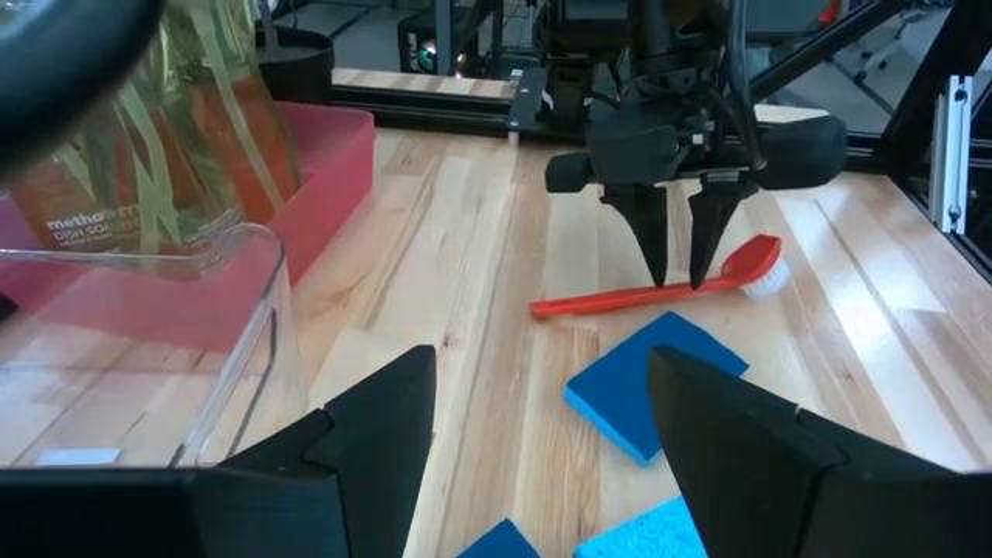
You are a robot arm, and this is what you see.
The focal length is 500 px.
Input: Along the gripper's pointing direction, how far is the fingertip plane from the red brush @ (633, 296) (centimetres)? No need to be exact. Just the number.
Output: 24
Input: On which side, left or right, of the fingers is the red brush @ (633, 296)?
Output: right
